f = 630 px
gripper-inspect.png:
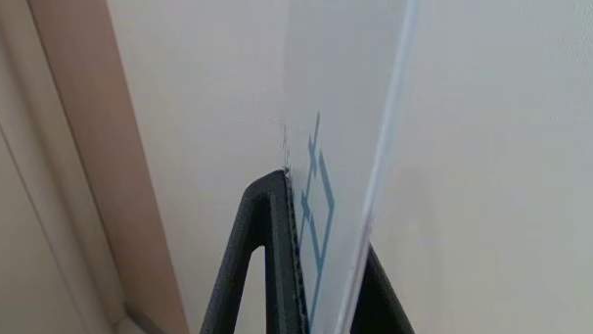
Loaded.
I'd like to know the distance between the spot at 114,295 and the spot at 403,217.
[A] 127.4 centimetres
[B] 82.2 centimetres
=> B
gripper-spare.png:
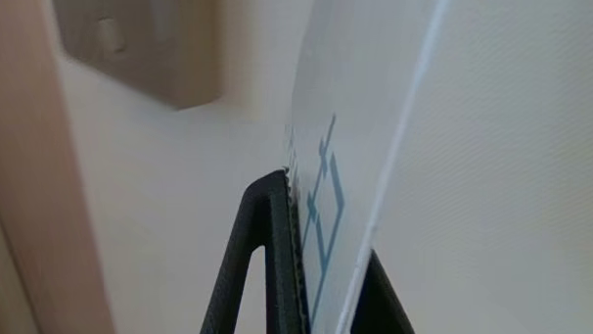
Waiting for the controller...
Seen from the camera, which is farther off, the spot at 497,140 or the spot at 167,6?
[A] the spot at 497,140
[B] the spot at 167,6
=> B
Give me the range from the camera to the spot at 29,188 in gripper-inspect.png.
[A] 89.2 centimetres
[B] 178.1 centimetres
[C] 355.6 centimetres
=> A
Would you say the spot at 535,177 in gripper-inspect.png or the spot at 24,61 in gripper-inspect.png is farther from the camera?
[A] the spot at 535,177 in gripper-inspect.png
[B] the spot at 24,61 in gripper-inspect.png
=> B
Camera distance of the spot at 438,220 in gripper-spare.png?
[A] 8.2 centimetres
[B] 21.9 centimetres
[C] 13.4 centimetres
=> B
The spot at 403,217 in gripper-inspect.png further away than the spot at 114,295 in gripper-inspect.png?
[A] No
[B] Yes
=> A
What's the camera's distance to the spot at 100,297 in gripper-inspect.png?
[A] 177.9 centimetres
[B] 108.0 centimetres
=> B
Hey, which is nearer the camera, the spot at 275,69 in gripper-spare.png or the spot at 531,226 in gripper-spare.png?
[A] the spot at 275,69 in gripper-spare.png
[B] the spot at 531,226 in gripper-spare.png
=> B
